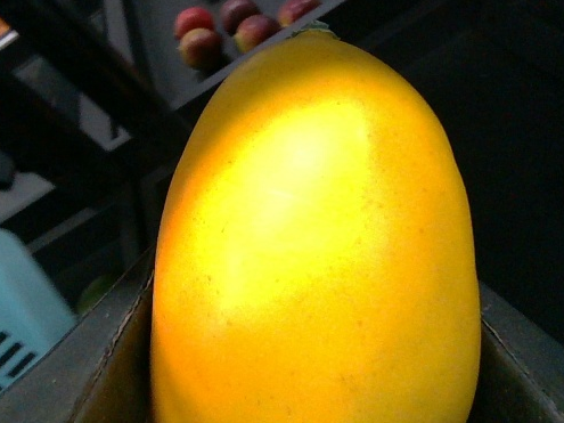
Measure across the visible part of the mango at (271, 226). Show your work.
Physical size ≈ 5.0 cm
Opposite edges: (161, 226), (471, 226)
Size in pixels = 471 - 161 = 310 px
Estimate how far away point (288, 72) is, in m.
0.074
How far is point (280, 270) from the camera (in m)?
0.062
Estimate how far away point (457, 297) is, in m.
0.066
